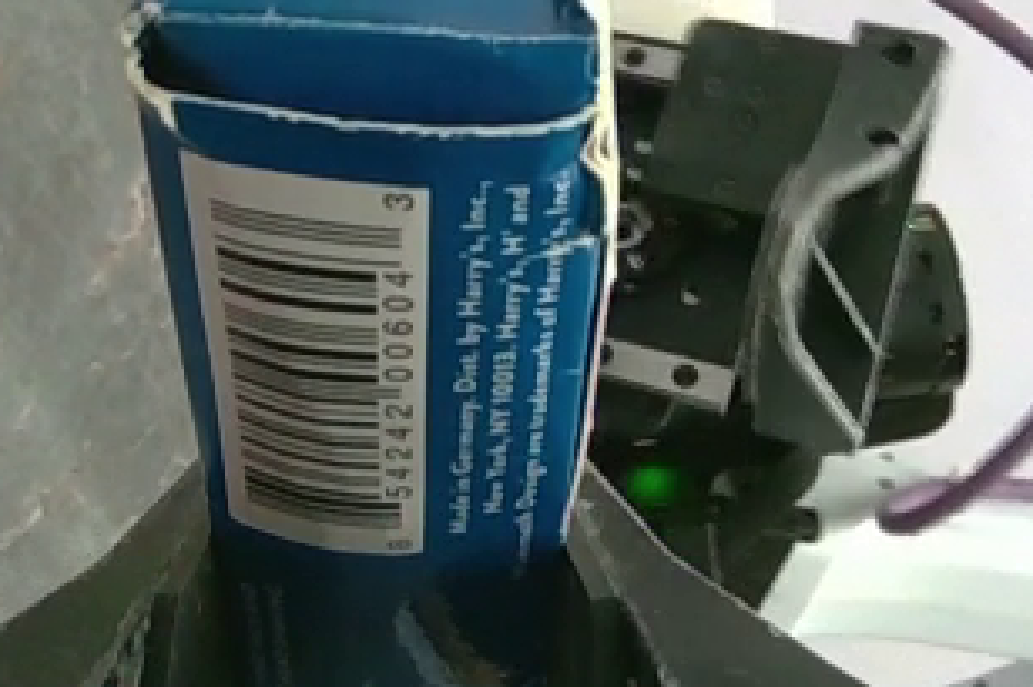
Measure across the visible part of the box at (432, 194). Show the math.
Real size ≈ 3.2 cm
Opposite edges: (155, 199), (614, 192)
Size in the image = √((614 − 155)² + (199 − 192)²) = 459 px
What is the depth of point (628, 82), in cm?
32.2
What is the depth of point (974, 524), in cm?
42.7
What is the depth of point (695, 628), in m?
0.093
